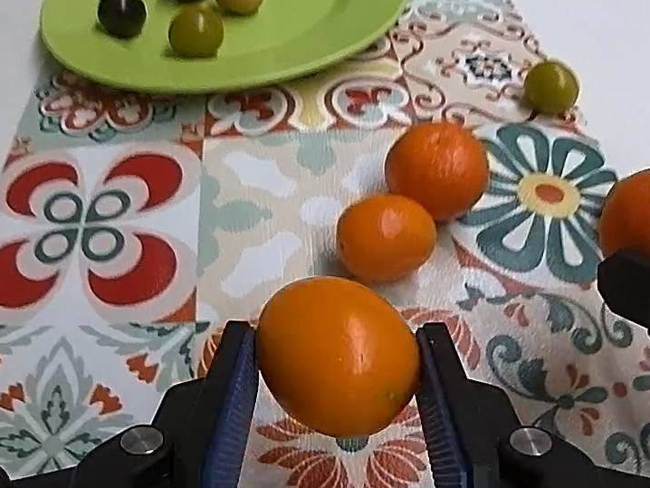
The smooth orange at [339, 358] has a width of 3.6 cm.
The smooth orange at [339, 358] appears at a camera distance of 10.3 cm.
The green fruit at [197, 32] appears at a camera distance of 25.9 cm.
